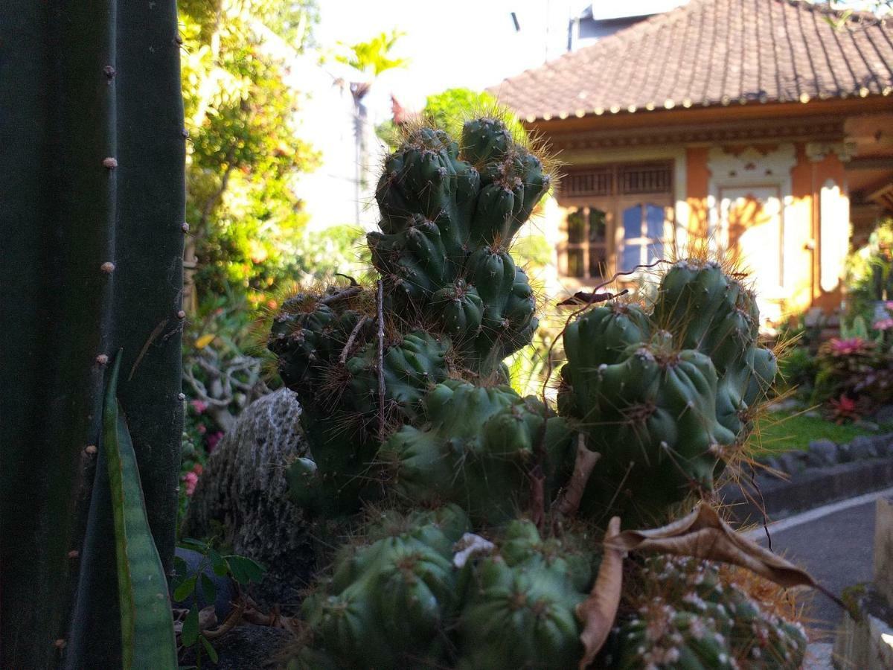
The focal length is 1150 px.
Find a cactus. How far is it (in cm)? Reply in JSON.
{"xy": [418, 307], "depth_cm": 77.6}
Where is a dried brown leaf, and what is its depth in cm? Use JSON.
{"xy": [713, 546], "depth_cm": 59.8}
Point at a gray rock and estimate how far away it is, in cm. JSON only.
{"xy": [258, 497], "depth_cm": 102.7}
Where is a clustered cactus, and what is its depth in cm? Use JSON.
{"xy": [667, 385], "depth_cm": 60.8}
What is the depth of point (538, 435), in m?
0.635
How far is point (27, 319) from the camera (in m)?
0.671
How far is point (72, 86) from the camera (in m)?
0.670
